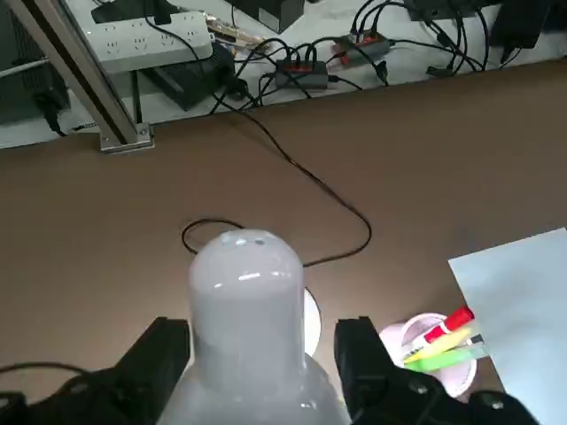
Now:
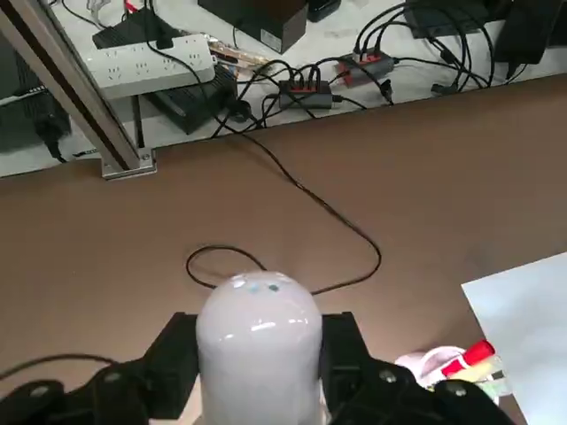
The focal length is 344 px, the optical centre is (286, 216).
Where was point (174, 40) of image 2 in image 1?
[172, 16]
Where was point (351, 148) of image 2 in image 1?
[345, 127]
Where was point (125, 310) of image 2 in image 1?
[123, 278]
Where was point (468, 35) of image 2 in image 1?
[464, 19]
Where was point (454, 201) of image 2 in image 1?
[444, 181]
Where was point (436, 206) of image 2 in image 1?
[426, 185]
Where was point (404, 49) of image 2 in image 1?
[401, 31]
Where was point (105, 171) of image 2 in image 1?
[104, 145]
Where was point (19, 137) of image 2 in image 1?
[18, 110]
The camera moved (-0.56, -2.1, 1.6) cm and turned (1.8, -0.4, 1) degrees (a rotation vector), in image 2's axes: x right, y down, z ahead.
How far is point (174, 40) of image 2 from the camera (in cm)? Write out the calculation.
In image 1: (172, 16)
Lens distortion: small
With the camera's turn undone = (172, 16) rotated by (-1.8, 0.4, -1) degrees = (173, 33)
Shift in y = 33 − 40 = -7 px, too small to triangulate
Depth by eye ≈ 55.8 cm
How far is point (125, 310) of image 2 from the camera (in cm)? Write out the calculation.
In image 1: (123, 278)
Lens distortion: small
With the camera's turn undone = (123, 278) rotated by (-1.8, 0.4, -1) degrees = (126, 292)
Shift in y = 292 − 310 = -18 px
Pixels from centre = 292 − 216 = 76 px
Depth = (focal length × move down − pixels from centre × move ahead) / shift = (344 × (-2.1) − 76 × 1.6) / (-18) = (-722.4 − 121.6) / (-18) = -844 / (-18) = 46.9 cm
